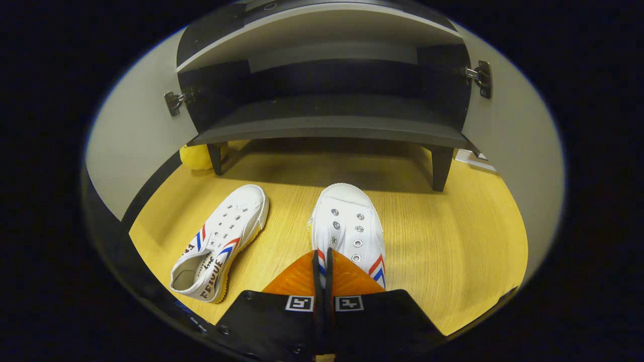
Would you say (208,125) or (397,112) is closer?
(397,112)

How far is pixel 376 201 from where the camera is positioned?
0.748ft

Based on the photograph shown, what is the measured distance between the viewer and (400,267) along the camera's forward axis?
0.489 feet

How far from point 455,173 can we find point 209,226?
454 mm

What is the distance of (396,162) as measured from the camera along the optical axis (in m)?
0.293

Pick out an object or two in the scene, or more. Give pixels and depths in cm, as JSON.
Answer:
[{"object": "soft toy", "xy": [195, 157], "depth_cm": 28.0}, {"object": "open cabinet", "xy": [326, 125], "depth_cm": 17.1}, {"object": "table", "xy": [452, 241], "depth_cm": 15.7}]

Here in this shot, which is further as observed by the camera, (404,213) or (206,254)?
(404,213)

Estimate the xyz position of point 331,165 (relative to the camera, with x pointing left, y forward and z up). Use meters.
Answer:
(-0.014, 0.299, 0.041)

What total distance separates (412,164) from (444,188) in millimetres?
88

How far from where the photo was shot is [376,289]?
75 millimetres

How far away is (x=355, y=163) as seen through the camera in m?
0.298

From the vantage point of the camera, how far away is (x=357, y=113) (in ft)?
0.657

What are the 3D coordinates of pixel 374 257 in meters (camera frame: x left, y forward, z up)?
(-0.047, 0.130, -0.077)

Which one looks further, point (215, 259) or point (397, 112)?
point (397, 112)

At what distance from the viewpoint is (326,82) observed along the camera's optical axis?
31.7 cm

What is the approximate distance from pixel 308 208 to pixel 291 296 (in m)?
0.168

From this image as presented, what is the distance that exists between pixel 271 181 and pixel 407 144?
32.1cm

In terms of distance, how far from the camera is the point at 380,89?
30.2cm
